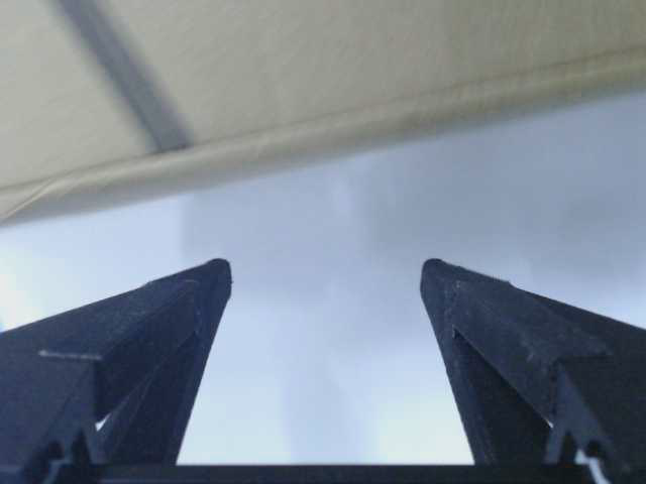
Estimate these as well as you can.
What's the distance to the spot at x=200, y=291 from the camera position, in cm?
That's 13.3 centimetres.
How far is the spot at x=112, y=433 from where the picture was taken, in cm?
It's 11.7 centimetres away.
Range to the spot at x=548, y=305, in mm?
Roughly 111 millimetres from the viewpoint.
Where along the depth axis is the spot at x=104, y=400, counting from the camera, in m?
Approximately 0.091 metres.
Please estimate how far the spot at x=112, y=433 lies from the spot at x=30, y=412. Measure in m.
Around 0.041 metres.
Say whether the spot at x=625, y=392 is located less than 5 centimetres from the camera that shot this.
no
